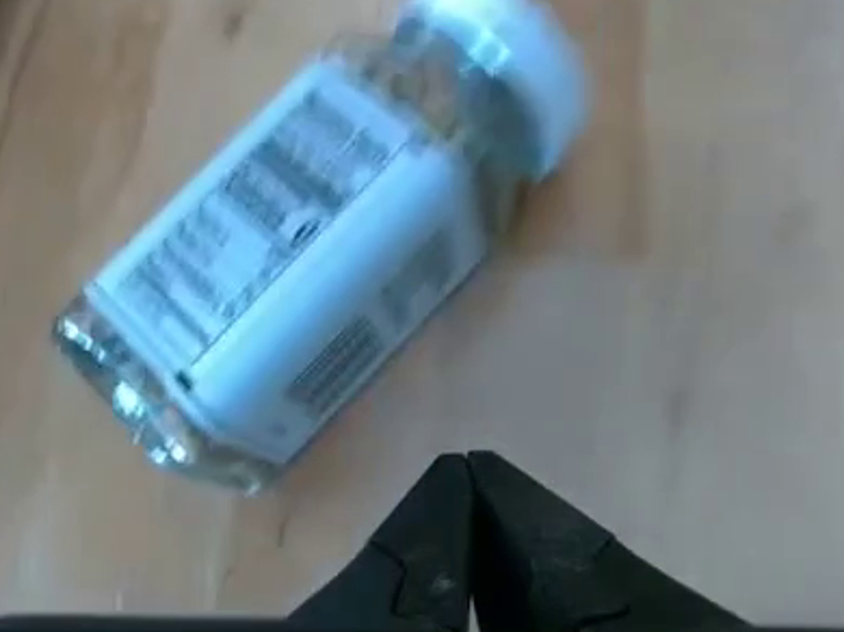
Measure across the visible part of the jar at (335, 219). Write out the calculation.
Real size ≈ 5.4 cm
Edges: (244, 128), (431, 315)
Size in pixels = √((431 − 244)² + (315 − 128)²) = 264 px
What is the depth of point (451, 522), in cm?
7.9
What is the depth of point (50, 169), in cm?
19.7
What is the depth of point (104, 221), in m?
0.19
